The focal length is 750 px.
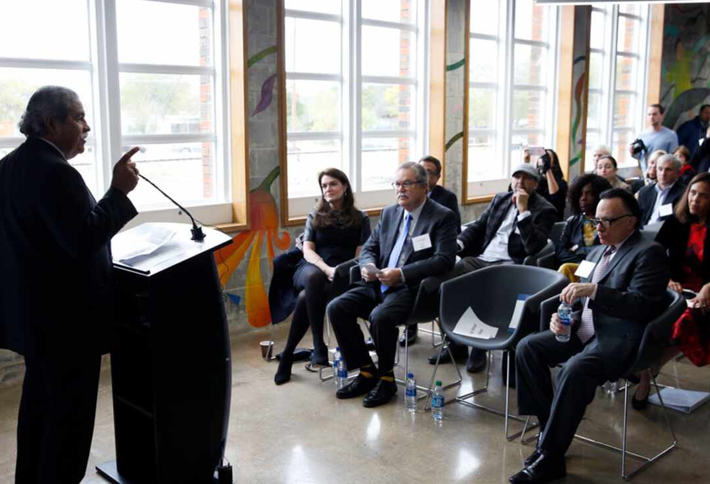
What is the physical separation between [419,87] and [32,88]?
3.88 meters

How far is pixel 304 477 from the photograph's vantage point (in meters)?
3.53

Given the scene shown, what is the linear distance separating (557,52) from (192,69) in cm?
531

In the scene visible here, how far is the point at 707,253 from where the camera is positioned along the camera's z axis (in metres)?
4.37

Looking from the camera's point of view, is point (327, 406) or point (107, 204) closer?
point (107, 204)

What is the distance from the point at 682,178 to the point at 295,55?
3.40 m

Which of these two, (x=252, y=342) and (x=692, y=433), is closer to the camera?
(x=692, y=433)

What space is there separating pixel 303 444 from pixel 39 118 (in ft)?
6.79

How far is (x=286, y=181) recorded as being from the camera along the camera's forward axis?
6203mm

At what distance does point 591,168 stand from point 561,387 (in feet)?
22.6

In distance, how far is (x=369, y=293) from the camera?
4.74 m

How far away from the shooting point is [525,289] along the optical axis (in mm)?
4344

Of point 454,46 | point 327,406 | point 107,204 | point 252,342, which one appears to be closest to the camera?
point 107,204

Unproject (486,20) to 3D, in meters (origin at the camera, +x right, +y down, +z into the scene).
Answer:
(1.47, -2.48, 8.41)

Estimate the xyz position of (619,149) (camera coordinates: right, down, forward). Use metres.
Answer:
(3.90, -1.37, 10.99)

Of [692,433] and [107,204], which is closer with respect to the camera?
[107,204]

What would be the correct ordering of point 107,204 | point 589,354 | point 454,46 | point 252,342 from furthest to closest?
point 454,46
point 252,342
point 589,354
point 107,204

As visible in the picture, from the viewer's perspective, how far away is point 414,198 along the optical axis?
467 cm

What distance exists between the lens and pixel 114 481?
343 cm

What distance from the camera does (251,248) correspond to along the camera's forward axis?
239 inches

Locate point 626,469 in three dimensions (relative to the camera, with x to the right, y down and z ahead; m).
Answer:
(1.33, 1.11, 3.61)

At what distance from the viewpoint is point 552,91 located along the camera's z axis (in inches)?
375

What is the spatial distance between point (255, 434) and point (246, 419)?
0.74 feet
